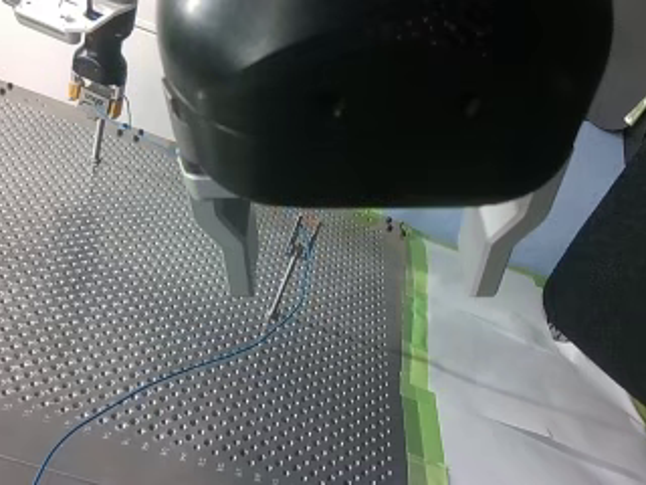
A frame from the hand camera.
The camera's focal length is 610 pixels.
The point at (150, 338) and the point at (63, 386) differ in depth, and the closer of them is the point at (63, 386).
The image puts the point at (406, 463) at a depth of 72.5 centimetres.
The point at (453, 346) sits 95.7 centimetres from the camera.
Comparing the point at (358, 235) with the point at (108, 368), the object at greater depth is the point at (358, 235).
The 3D distance between the point at (150, 338) and the point at (63, 386) comes to 12.2 centimetres.
The camera's distance to the point at (59, 322) comes out to 71.4 centimetres.
